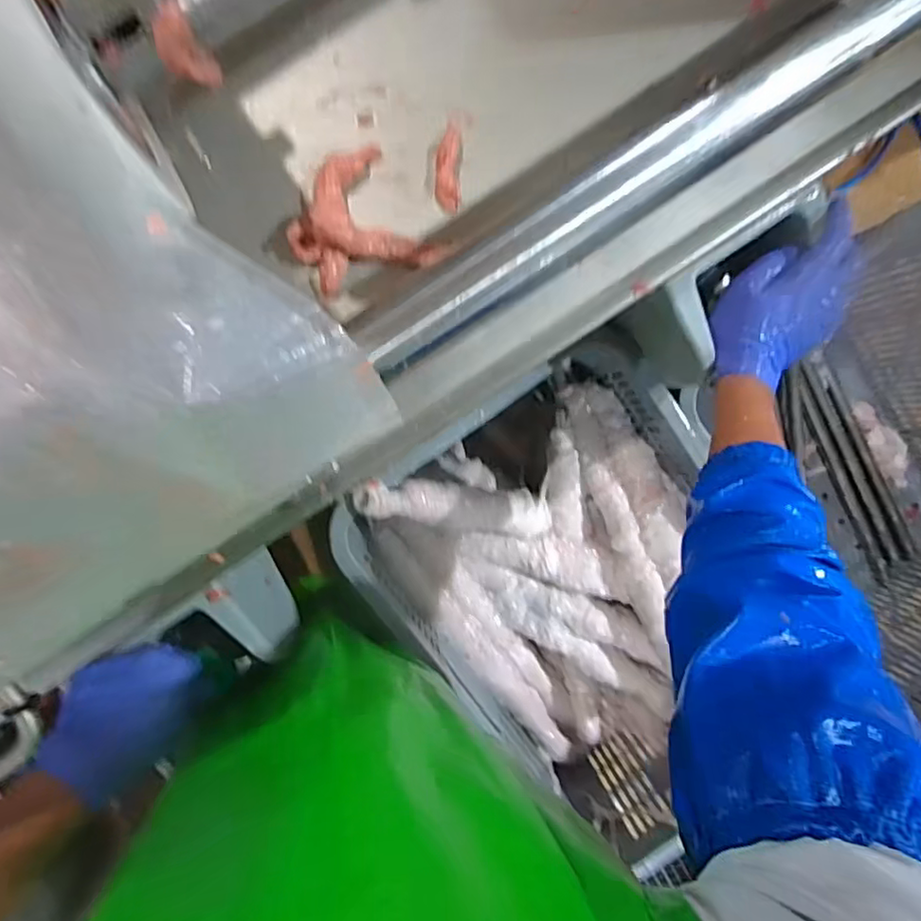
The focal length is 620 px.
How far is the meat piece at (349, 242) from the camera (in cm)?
42.8
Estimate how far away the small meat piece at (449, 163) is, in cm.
43.8
